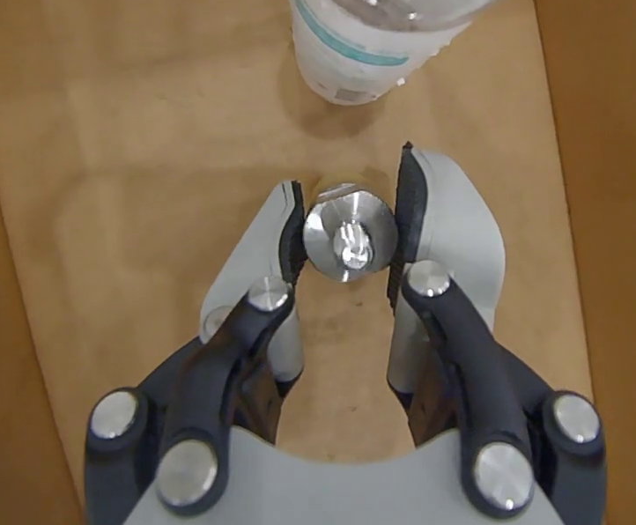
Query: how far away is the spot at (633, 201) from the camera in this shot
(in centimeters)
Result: The camera is 12.4 cm from the spot at (633, 201).
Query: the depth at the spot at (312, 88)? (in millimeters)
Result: I'd say 142 mm.
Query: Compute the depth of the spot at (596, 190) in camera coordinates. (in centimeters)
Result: That's 13.8 cm.
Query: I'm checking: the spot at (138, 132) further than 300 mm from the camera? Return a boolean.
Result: false
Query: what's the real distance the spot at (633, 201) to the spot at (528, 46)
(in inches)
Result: Somewhere around 2.7 in.
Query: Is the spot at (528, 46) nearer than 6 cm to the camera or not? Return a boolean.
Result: false
